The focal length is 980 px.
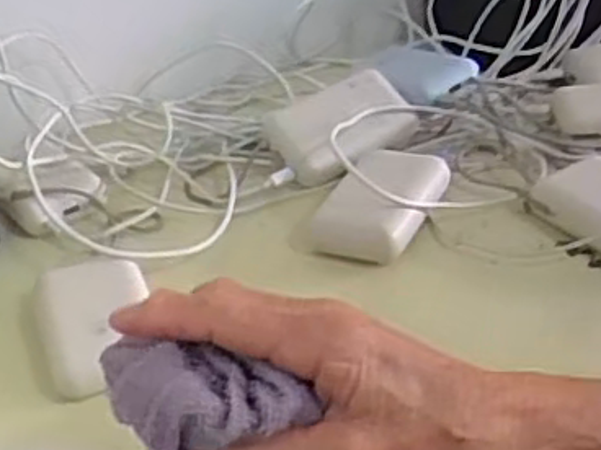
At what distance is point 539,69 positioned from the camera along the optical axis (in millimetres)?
773

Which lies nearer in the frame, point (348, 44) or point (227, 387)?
point (227, 387)

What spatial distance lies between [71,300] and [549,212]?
0.297m

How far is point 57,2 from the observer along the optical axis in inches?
38.34

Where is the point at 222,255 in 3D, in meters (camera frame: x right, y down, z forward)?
(-0.049, 0.019, 0.626)

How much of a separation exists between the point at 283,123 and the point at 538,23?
22.7cm

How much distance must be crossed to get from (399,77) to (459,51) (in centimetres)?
7.7

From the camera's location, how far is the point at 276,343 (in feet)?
1.155

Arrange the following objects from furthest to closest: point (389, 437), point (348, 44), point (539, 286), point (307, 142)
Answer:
point (348, 44), point (307, 142), point (539, 286), point (389, 437)

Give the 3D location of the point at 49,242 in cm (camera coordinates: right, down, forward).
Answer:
(-17.0, 1.2, 66.5)

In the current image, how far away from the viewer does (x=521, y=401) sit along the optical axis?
1.187ft

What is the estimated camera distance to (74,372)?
0.537 m

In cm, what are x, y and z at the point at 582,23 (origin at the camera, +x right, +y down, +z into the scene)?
(22.1, -15.8, 77.3)

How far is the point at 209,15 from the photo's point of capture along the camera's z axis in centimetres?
105.1

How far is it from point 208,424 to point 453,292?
26.3cm

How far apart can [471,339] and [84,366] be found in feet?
0.703

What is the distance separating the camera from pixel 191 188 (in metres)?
0.699

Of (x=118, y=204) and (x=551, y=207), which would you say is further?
(x=118, y=204)

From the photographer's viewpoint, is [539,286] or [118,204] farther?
[118,204]

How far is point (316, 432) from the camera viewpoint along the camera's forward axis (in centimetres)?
34.8

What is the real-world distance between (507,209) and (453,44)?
20.6cm

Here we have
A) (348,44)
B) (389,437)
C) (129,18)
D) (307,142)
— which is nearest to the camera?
(389,437)

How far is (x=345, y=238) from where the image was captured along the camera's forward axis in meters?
0.618
